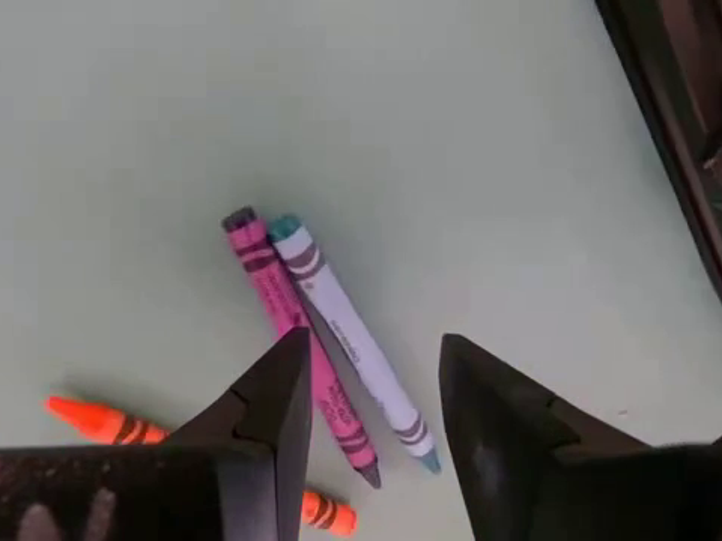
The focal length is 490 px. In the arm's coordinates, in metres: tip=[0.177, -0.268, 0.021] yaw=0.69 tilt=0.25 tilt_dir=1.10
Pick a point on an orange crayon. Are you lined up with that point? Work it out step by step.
Orange crayon: at (110, 427)
Spot straight below the gripper: (352, 320)
Error right in the image ≈ -0.064 m
Error up in the image ≈ -0.026 m
Image right, in the arm's axes = (cos(yaw), sin(yaw)) = (cos(0.69), sin(0.69)) = (0.771, 0.637)
Image up, in the arm's axes = (-sin(yaw), cos(yaw)) = (-0.637, 0.771)
Move = error right × image right + error up × image up = -0.064 × (0.771, 0.637) + (-0.026) × (-0.637, 0.771) = (-0.033, -0.061) m
New position = tip + move = (0.177, -0.268) + (-0.033, -0.061) = (0.144, -0.329) m
Length of the move = √((-0.033)² + (-0.061)²) = 0.069 m
Lined up (within 0.02 m)? 0.069 ≥ 0.02, so no
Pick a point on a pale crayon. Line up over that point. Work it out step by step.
Pale crayon: at (301, 254)
Spot straight below the gripper: (352, 320)
Error right in the image ≈ -0.014 m
Error up in the image ≈ 0.019 m
Image right, in the arm's axes = (cos(yaw), sin(yaw)) = (cos(0.69), sin(0.69)) = (0.771, 0.637)
Image up, in the arm's axes = (-sin(yaw), cos(yaw)) = (-0.637, 0.771)
Move = error right × image right + error up × image up = -0.014 × (0.771, 0.637) + 0.019 × (-0.637, 0.771) = (-0.023, 0.006) m
New position = tip + move = (0.177, -0.268) + (-0.023, 0.006) = (0.154, -0.262) m
Length of the move = √((-0.023)² + 0.006²) = 0.024 m
Already lined up (within 0.02 m)? 0.024 ≥ 0.02, so no
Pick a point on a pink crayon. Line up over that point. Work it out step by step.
Pink crayon: at (244, 226)
Spot straight below the gripper: (352, 320)
Error right in the image ≈ -0.027 m
Error up in the image ≈ 0.027 m
Image right, in the arm's axes = (cos(yaw), sin(yaw)) = (cos(0.69), sin(0.69)) = (0.771, 0.637)
Image up, in the arm's axes = (-sin(yaw), cos(yaw)) = (-0.637, 0.771)
Move = error right × image right + error up × image up = -0.027 × (0.771, 0.637) + 0.027 × (-0.637, 0.771) = (-0.038, 0.004) m
New position = tip + move = (0.177, -0.268) + (-0.038, 0.004) = (0.139, -0.264) m
Length of the move = √((-0.038)² + 0.004²) = 0.038 m
Already lined up (within 0.02 m)? 0.038 ≥ 0.02, so no
